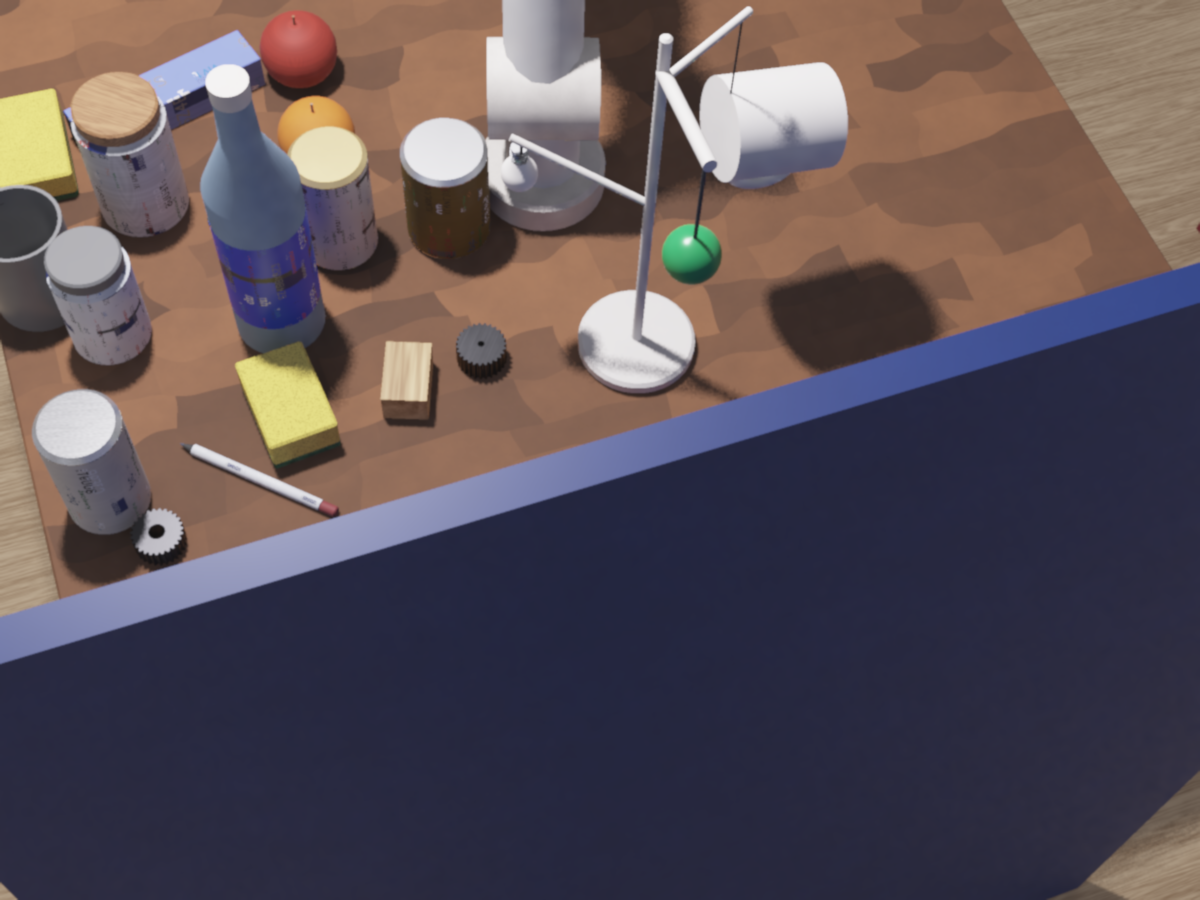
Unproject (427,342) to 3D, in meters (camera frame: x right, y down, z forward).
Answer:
(-0.148, -0.092, 1.465)

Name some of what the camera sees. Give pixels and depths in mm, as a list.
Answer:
- can (92, 461): 1263 mm

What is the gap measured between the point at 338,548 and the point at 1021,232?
100.3cm

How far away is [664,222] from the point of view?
60.52 inches

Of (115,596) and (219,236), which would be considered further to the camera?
(219,236)

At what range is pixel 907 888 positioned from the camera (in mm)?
1759

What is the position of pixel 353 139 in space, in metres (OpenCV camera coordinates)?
(-0.205, -0.258, 1.416)

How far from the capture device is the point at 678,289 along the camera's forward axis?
1502 millimetres

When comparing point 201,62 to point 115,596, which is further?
point 201,62

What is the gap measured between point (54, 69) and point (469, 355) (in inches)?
20.35

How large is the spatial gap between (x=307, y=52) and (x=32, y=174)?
0.267 metres

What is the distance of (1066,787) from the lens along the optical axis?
5.269 feet

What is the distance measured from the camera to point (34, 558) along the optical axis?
7.675 feet

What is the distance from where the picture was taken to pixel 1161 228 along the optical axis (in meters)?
2.691

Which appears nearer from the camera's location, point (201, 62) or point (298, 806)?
point (298, 806)

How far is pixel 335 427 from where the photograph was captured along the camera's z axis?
138.4cm

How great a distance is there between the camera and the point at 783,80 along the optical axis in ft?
4.255

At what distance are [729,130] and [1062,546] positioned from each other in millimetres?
453
